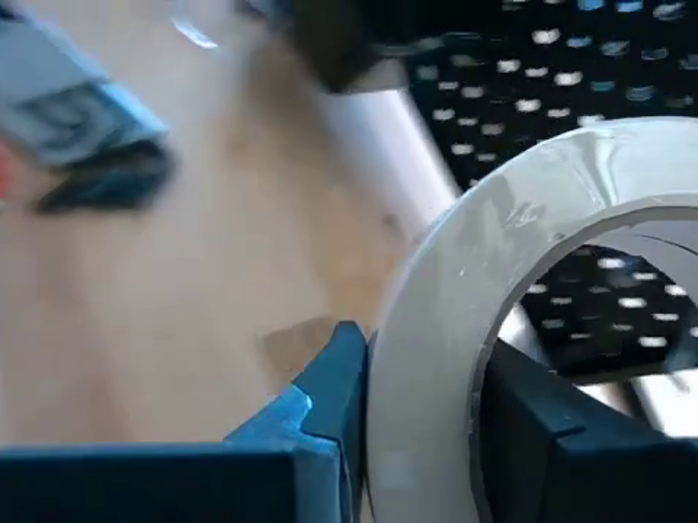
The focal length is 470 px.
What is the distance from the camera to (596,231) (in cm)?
8.3

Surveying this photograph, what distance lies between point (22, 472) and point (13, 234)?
15.4cm

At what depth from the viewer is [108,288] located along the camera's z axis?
0.173 metres

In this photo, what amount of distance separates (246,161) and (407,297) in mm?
170

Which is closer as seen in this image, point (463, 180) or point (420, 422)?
point (420, 422)

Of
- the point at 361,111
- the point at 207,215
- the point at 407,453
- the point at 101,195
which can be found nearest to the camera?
the point at 407,453

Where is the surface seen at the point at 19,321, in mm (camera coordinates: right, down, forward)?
(-104, 19, 153)

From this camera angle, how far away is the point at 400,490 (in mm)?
80

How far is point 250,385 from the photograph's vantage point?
7.64 inches

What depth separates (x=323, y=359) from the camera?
0.084m

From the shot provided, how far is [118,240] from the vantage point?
0.181 m

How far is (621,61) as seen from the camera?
0.249m

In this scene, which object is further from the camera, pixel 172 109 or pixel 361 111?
pixel 361 111

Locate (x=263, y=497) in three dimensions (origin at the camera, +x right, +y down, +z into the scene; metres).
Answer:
(-0.006, 0.018, 0.036)

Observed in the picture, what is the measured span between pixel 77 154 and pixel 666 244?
0.627 feet

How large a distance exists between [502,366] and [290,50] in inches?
10.02

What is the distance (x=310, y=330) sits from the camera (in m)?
0.222

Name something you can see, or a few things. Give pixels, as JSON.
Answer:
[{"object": "pale tape roll", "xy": [595, 291]}]
